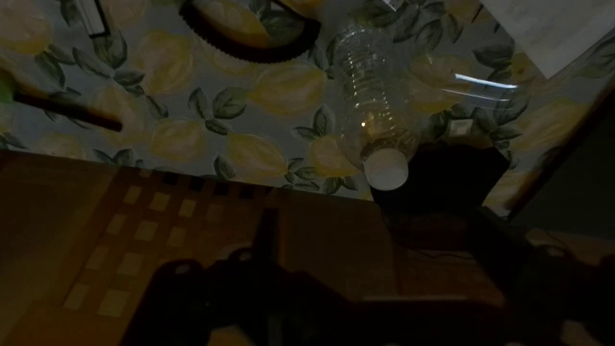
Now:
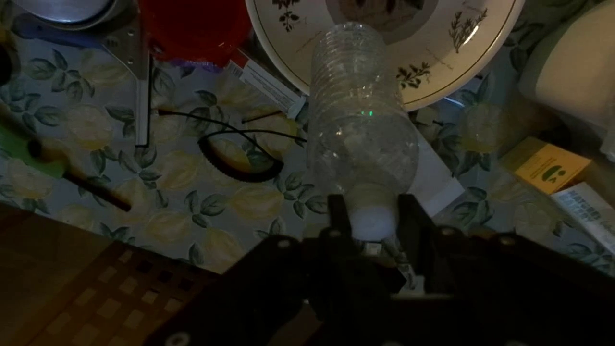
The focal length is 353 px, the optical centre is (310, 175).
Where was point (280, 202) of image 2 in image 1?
[323, 84]
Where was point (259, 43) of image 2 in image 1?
out of view
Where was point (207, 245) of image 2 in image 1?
[235, 155]
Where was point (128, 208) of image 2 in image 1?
[118, 127]
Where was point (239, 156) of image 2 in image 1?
[248, 24]
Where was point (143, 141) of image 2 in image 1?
[98, 27]
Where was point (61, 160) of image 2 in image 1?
[2, 78]
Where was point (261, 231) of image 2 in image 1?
[302, 128]
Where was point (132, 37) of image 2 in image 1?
out of view
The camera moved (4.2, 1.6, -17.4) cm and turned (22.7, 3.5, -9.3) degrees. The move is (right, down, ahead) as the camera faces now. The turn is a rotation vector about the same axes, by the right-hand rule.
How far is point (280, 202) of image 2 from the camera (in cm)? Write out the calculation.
In image 1: (323, 84)
Lens distortion: small
With the camera's turn undone = (323, 84) rotated by (-22.7, -3.5, 9.3) degrees = (304, 227)
Parallax in y = 227 - 202 = 25 px
Pixels from centre = 227 - 175 = 52 px
Depth = (focal length * move down - pixels from centre * move ahead) / parallax = (353 * 1.6 - 52 * (-17.4)) / 25 = (564.8 - (-904.8)) / 25 = 1469.6 / 25 = 58.8 cm
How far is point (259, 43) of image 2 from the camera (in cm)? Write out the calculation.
In image 1: out of view, so can't triangulate
Depth ≈ 49.4 cm
